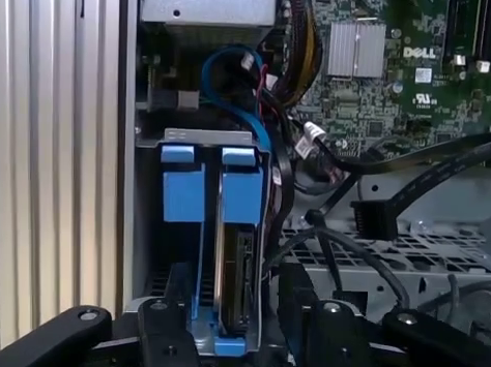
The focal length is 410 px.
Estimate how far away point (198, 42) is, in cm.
23.9
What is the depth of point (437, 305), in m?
0.26
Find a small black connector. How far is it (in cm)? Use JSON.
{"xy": [375, 216], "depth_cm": 14.4}
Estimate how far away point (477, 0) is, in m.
0.30
